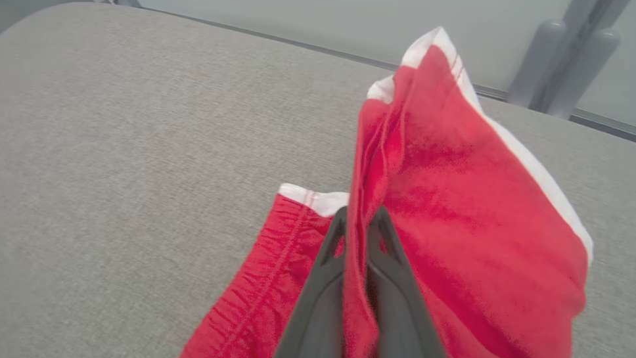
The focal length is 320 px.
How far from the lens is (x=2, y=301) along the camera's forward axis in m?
0.222

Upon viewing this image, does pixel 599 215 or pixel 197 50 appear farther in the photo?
pixel 197 50

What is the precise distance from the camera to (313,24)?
634 millimetres

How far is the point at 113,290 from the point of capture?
0.211 meters

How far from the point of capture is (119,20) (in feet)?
1.217

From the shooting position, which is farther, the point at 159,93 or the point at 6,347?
the point at 159,93

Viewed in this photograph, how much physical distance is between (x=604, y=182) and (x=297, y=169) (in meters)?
0.212

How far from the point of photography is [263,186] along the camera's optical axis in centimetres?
22.8

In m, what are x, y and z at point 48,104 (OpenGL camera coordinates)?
(-0.240, 0.067, -0.308)

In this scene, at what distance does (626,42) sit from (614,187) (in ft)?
1.144

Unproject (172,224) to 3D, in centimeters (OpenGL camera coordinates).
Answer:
(-9.4, -2.9, -22.4)

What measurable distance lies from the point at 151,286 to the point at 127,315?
0.019 meters

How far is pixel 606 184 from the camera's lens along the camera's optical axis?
19.9 cm

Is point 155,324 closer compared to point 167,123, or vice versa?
point 155,324

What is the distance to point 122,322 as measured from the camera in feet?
0.660

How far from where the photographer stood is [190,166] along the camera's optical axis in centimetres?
24.6

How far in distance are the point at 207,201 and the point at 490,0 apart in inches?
17.99
